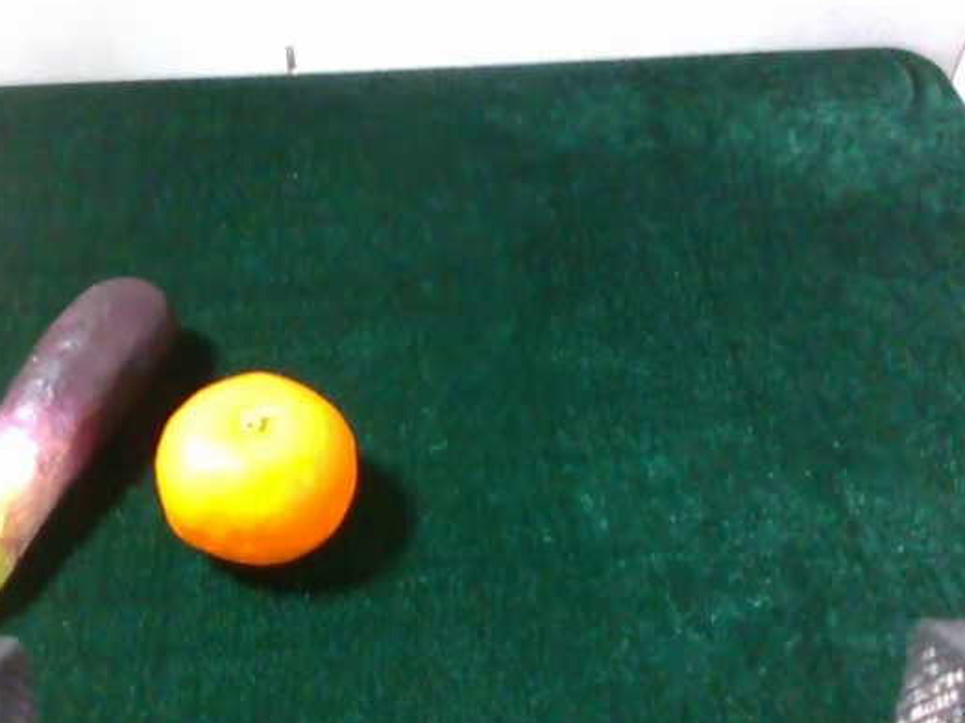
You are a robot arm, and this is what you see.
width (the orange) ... 7.5 cm.
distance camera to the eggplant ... 43.3 cm.
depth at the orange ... 39.9 cm.
